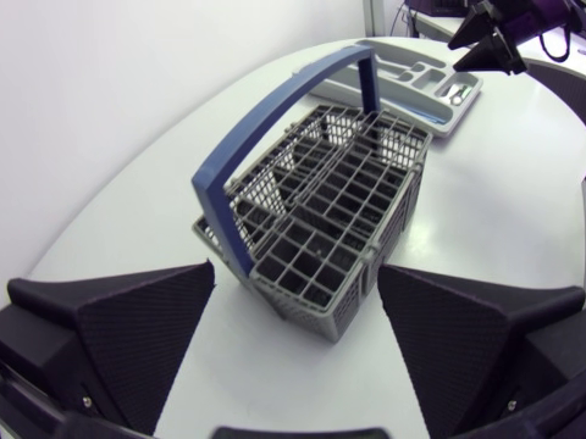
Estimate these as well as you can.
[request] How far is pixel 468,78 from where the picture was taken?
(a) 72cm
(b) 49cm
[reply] (b)
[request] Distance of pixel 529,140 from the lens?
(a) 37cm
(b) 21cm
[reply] (a)
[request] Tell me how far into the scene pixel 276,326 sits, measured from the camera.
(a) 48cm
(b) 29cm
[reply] (b)
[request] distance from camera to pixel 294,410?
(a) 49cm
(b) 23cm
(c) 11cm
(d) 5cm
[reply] (b)
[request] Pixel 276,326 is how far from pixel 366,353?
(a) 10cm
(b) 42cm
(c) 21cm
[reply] (a)
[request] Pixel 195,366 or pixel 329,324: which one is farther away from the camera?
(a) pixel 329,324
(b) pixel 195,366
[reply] (b)
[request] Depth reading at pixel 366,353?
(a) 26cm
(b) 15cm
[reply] (a)
